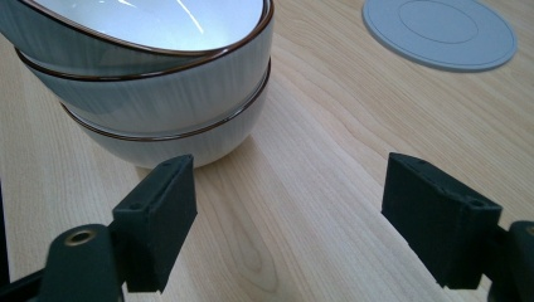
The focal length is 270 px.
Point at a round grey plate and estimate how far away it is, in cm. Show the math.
Position in the image: (451, 34)
Opposite edges: (373, 35), (514, 35)
Span in pixels = 514 - 373 = 141 px
Actual span ≈ 15.2 cm
Distance from the camera = focal length × actual span / span in pixels = 270 × 15.2 / 141 = 29.1 cm
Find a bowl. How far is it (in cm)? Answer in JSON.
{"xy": [210, 141], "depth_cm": 13.5}
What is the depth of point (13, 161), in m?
0.185
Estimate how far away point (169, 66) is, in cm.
9.5
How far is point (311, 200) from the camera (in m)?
0.180
